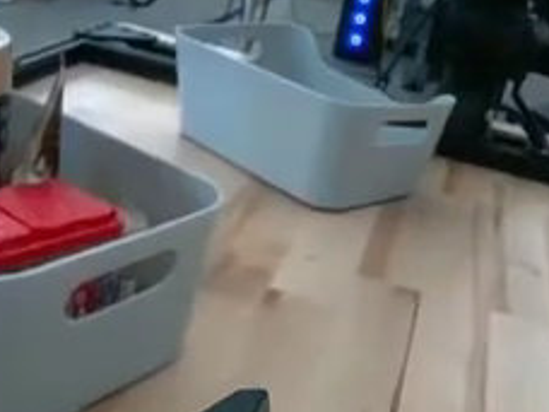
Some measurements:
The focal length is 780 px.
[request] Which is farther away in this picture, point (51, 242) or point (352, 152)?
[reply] point (352, 152)
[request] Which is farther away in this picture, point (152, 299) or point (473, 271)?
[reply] point (473, 271)
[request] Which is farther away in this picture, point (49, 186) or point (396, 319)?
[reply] point (396, 319)
